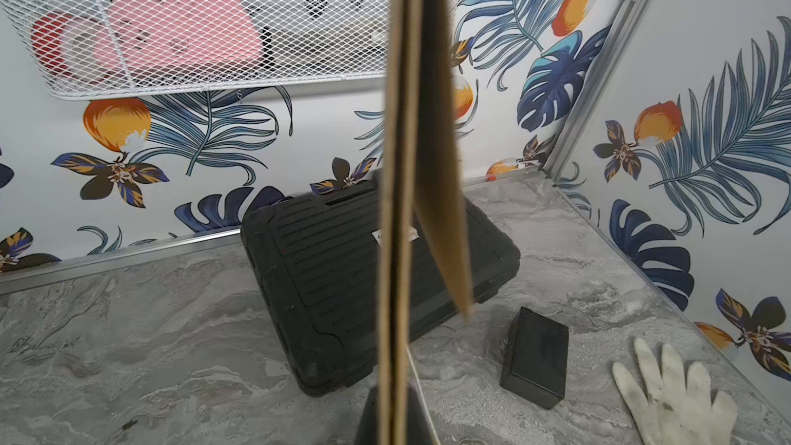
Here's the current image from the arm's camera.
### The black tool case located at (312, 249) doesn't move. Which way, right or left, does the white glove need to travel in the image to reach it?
left

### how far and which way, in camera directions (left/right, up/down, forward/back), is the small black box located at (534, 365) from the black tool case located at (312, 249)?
right 30.1 centimeters, down 13.9 centimeters, back 3.6 centimeters

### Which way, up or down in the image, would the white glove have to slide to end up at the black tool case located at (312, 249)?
up

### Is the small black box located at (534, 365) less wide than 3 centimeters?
no

